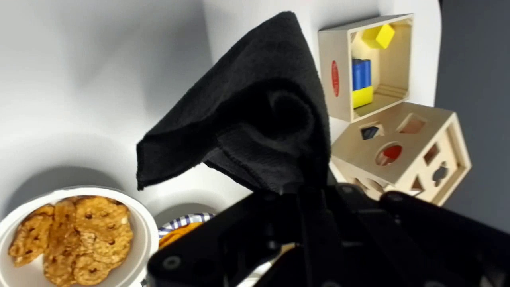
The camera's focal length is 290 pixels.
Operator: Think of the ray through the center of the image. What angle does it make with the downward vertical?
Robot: 34°
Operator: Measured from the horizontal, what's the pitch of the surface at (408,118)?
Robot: 89°
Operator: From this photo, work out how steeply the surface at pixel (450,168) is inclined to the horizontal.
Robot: 2°
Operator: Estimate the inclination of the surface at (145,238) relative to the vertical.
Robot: 31°
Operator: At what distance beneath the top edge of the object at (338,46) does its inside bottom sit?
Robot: 56mm
